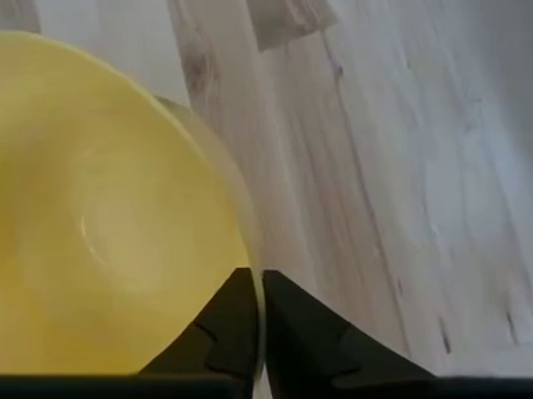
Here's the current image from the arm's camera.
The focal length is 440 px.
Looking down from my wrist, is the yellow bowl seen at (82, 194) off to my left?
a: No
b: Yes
b

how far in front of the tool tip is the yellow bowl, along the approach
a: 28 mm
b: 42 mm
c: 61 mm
b

